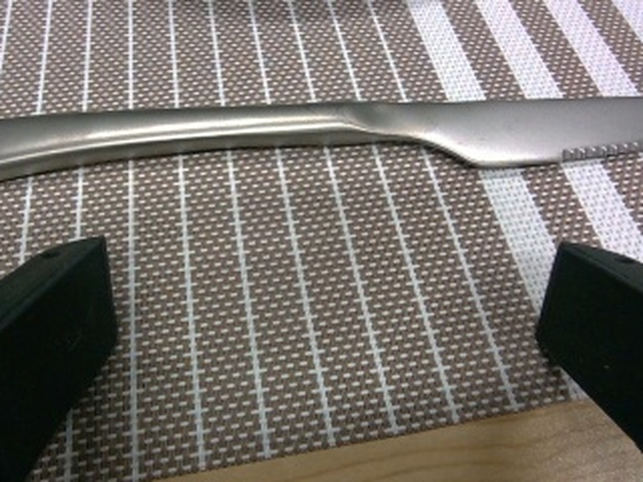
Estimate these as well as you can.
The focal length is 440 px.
For the log: distance between the knife at pixel (260, 135) and the spot at pixel (531, 101) (millimetres)? Format: JSON

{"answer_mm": 75}

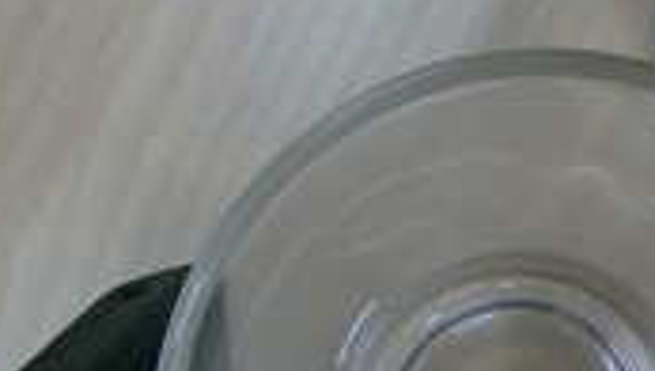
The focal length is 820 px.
For the log: distance between the spot at pixel (236, 47) and the spot at pixel (236, 51) (millimetres)? Format: JSON

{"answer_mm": 1}

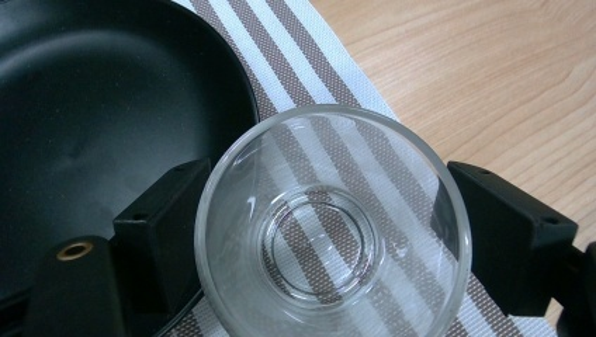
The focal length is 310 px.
For the log: distance between the black plate at pixel (90, 120) and the striped placemat at pixel (295, 63) (millimetres)? Format: JSON

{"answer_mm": 127}

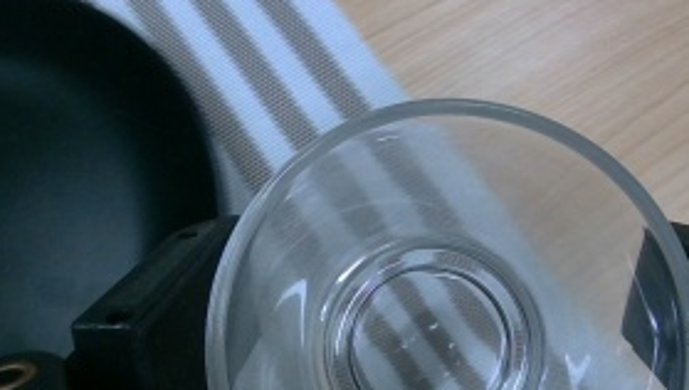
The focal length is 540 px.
For the log: distance between the spot at pixel (179, 60) and the plate at pixel (6, 159) (millimetres)? Format: JSON

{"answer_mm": 76}

